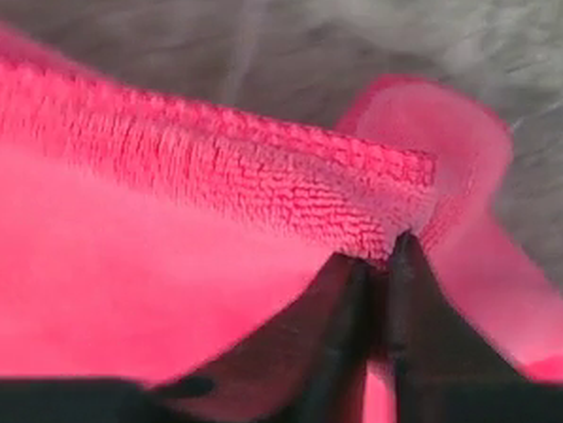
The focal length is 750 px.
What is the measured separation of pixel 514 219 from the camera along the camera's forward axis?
242 mm

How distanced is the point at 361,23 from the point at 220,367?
0.17 m

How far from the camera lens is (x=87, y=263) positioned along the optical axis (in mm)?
225

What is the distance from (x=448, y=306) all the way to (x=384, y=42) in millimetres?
150

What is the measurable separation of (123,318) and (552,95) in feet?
0.48

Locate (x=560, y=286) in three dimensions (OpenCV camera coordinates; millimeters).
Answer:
(95, 26, 245)

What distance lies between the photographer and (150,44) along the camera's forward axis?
0.26 metres

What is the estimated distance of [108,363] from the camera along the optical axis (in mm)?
236

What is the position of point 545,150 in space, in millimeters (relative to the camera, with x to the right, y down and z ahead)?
(86, -20, 232)

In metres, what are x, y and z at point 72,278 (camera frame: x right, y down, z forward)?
(-0.059, 0.019, 0.228)

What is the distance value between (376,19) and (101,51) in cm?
9.6

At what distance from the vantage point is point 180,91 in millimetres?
260

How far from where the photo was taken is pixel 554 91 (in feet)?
0.74

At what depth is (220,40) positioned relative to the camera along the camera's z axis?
0.25m

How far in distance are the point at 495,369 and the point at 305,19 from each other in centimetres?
18.0

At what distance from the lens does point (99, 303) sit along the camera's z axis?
0.23 meters

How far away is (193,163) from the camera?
0.16m

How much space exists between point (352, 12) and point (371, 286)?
138mm
